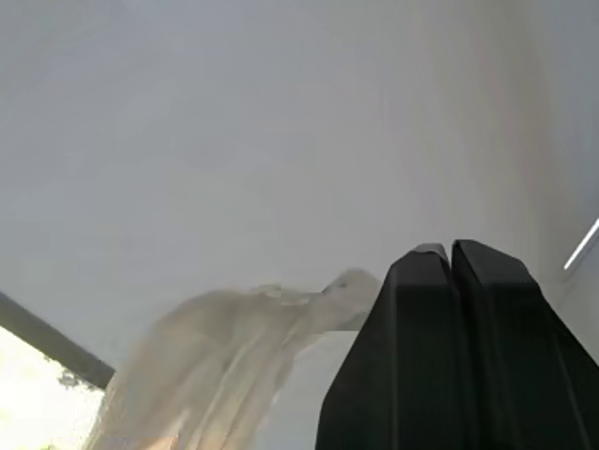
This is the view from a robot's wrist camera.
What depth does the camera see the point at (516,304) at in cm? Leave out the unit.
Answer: 7.3
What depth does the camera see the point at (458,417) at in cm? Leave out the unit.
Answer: 6.2
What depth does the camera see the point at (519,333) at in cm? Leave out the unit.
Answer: 6.9
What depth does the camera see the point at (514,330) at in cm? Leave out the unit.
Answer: 6.9
